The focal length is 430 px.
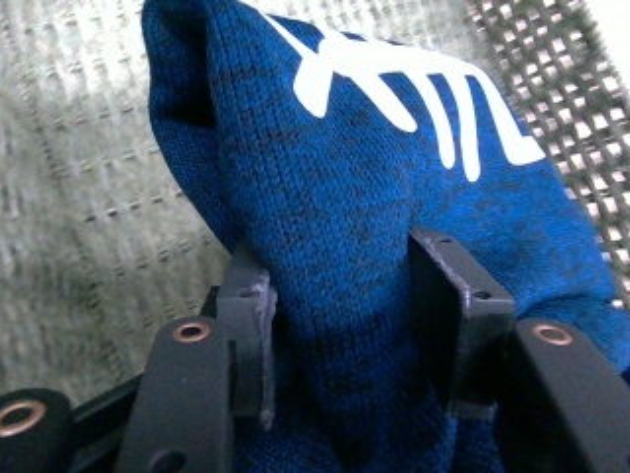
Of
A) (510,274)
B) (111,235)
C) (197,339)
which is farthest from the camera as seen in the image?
(111,235)

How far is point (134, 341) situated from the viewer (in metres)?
0.191

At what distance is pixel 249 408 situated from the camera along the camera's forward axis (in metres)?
0.075

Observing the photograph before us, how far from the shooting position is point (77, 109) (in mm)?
202

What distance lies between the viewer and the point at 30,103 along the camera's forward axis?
19.6 centimetres

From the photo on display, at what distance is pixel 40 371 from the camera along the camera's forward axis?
119 millimetres

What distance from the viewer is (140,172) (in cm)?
20.4

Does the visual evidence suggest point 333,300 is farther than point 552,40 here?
No

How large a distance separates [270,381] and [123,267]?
141 millimetres

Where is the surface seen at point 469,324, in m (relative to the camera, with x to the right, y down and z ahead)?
(0.027, 0.015, 0.074)

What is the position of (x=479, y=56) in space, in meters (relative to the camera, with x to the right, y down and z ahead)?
(0.099, -0.109, 0.258)

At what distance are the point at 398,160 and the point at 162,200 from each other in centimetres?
14.1

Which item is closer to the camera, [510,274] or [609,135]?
[510,274]

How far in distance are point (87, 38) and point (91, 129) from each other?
0.048m

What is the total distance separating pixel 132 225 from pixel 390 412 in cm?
15.7

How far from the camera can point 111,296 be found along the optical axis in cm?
19.2

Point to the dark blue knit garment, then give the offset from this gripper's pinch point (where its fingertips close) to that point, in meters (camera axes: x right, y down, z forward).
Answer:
(353, 227), offset (0.000, -0.008, -0.026)

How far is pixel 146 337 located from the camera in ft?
0.632
